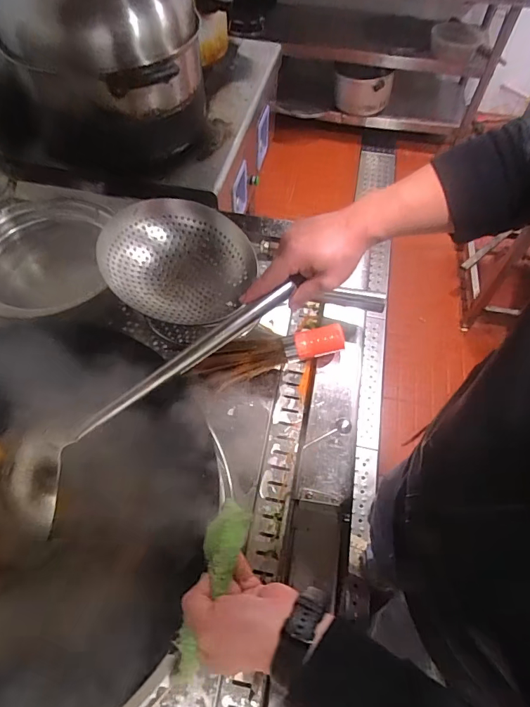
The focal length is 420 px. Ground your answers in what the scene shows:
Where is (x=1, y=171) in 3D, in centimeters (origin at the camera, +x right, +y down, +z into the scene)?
(-59.0, -40.8, 94.9)

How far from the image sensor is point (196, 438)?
48.6 cm

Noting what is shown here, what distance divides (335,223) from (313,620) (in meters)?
0.366

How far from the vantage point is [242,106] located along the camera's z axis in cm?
119.9

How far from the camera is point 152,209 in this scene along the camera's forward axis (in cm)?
80.5

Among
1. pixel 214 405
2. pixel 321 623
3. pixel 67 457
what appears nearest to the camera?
pixel 321 623

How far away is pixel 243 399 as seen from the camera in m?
0.730

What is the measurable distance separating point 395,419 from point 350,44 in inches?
77.85

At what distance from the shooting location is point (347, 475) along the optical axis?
62.2cm

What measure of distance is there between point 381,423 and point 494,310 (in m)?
0.737

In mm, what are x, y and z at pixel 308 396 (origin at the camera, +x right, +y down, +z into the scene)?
(76, 75, 731)

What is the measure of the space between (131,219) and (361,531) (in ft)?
3.744

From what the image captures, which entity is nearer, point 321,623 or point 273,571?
point 321,623

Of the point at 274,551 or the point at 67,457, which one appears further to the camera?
the point at 274,551

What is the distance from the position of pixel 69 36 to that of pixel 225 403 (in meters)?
1.143

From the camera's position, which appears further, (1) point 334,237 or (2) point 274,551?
(2) point 274,551

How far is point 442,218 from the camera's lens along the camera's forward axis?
1.407 ft

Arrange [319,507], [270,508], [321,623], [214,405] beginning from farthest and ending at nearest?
1. [214,405]
2. [270,508]
3. [319,507]
4. [321,623]

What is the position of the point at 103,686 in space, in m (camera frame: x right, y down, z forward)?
(-0.128, 0.265, 0.337)

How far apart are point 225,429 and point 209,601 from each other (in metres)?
0.366

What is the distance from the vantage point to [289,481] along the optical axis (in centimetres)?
65.7

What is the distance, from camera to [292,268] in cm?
44.9

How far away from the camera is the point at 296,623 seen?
324 millimetres
